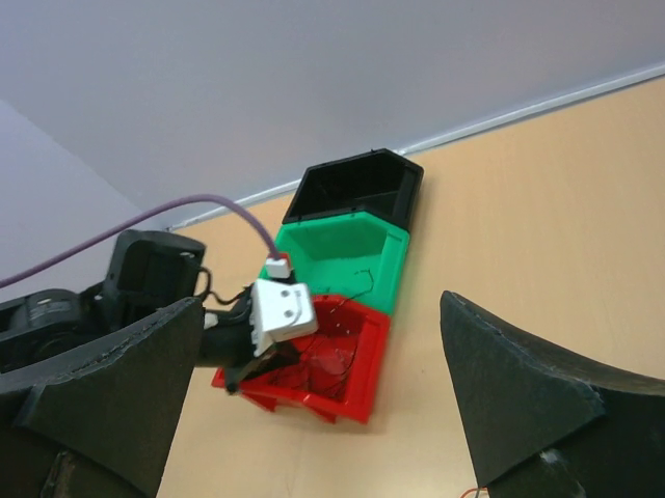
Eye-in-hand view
The distance separating the green bin at 347,254 from the fingertips is 44.2 centimeters.
